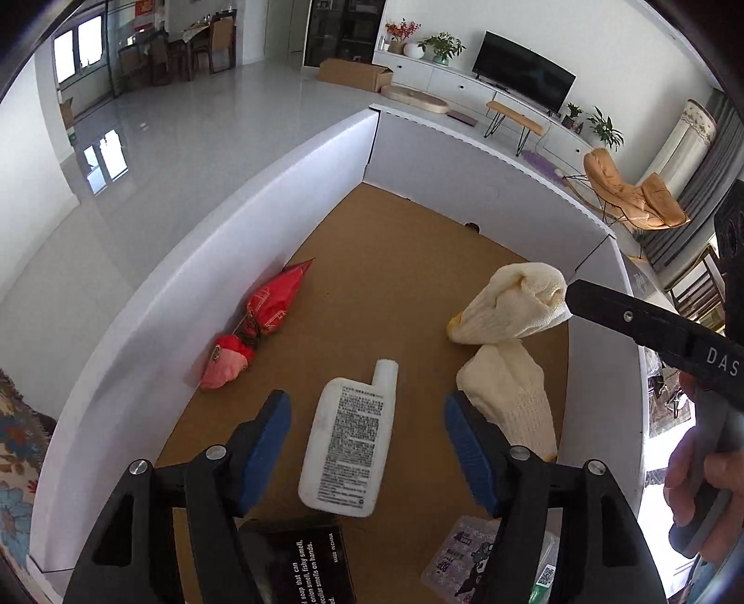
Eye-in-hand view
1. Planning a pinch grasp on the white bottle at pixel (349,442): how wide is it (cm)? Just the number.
4.6
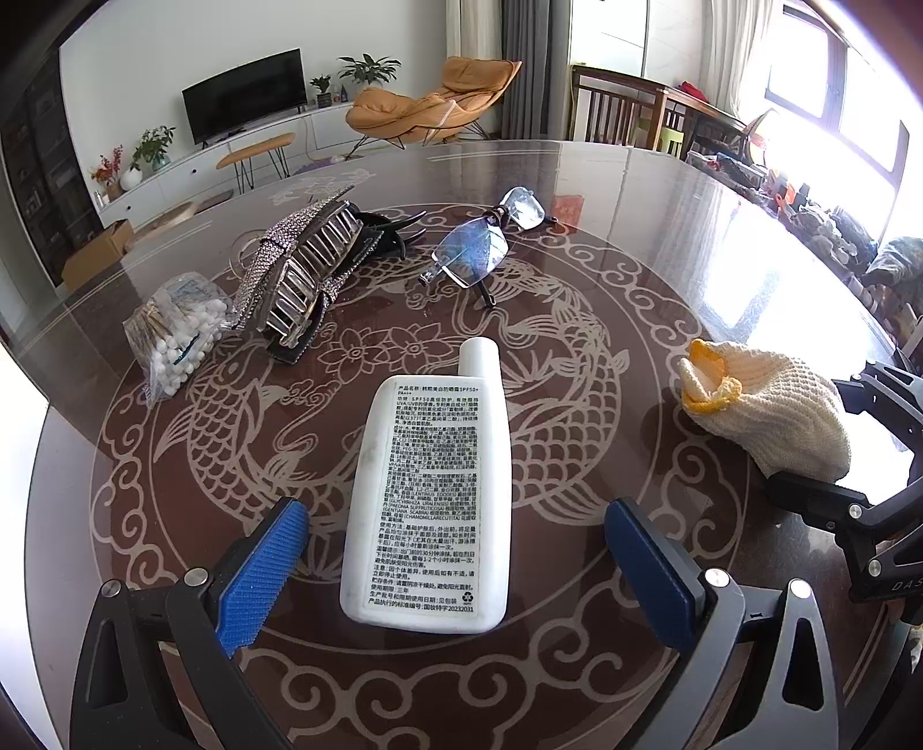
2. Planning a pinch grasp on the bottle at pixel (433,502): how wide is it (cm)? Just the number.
4.5
